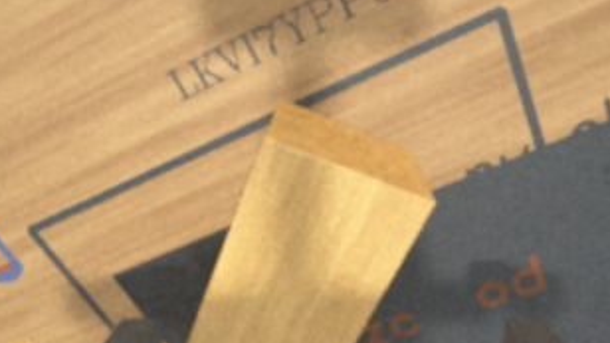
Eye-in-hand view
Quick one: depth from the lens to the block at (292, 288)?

12.0 cm

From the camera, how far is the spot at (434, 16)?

12.6 cm

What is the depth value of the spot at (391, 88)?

13.4 cm

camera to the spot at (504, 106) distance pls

13.4 cm

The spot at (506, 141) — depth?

13.8 cm

